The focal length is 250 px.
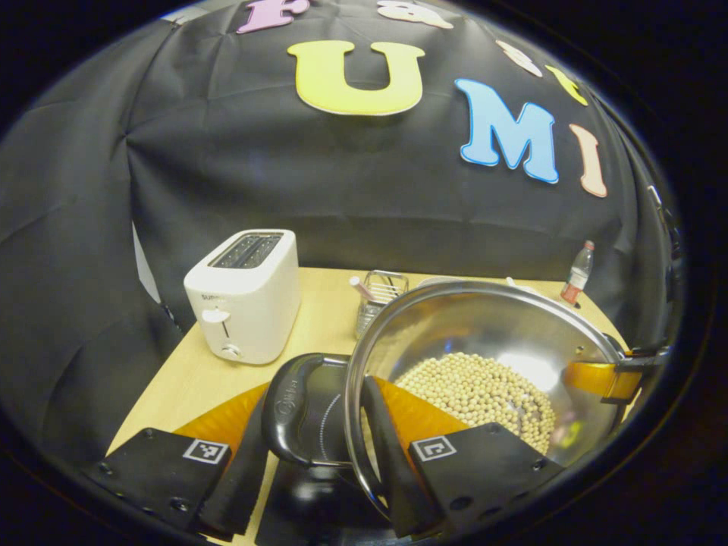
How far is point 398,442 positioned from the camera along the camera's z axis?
0.222 ft

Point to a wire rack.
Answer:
[381, 292]

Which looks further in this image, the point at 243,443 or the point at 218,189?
the point at 218,189

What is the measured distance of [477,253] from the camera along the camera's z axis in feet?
1.927

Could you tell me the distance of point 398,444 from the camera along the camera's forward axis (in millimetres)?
66

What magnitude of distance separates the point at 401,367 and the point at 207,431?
157mm

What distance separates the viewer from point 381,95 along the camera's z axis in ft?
1.205

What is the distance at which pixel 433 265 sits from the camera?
0.610m

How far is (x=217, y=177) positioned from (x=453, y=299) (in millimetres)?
555

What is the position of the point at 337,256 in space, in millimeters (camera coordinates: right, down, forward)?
(-64, -46, 593)

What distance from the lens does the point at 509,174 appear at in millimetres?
453

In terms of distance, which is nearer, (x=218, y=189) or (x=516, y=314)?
(x=516, y=314)

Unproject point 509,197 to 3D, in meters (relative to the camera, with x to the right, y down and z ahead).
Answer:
(0.363, -0.201, 0.485)

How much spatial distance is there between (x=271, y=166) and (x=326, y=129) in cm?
14.9

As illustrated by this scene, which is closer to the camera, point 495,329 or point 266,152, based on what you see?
point 495,329

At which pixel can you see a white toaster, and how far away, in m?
[244,292], 0.252 m

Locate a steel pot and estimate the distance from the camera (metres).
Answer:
(491, 318), 0.218 metres

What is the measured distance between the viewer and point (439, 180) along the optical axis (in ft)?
1.589

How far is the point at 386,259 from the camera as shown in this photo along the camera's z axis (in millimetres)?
599

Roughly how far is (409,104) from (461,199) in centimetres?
26.6
